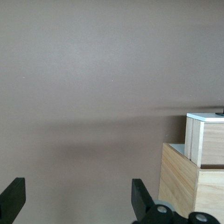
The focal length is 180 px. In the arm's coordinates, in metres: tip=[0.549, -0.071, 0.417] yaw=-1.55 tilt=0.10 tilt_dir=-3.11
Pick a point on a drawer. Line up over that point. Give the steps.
Drawer: pixel (215, 140)
Spot straight below the gripper: (87, 107)
Offset right in the image ≈ 0.312 m
Offset up in the image ≈ -0.059 m
Image right, in the arm's axes = (cos(yaw), sin(yaw)) = (cos(-1.55), sin(-1.55)) = (0.021, -1.000)
Image up, in the arm's axes = (-sin(yaw), cos(yaw)) = (1.000, 0.021)
Move = offset right × image right + offset up × image up = 0.312 × (0.021, -1.000) + (-0.059) × (1.000, 0.021) = (-0.052, -0.313) m
New position = tip + move = (0.549, -0.071) + (-0.052, -0.313) = (0.497, -0.384) m
Length of the move = √((-0.052)² + (-0.313)²) = 0.317 m
Lined up already (within 0.02 m)? 0.317 ≥ 0.02, so no
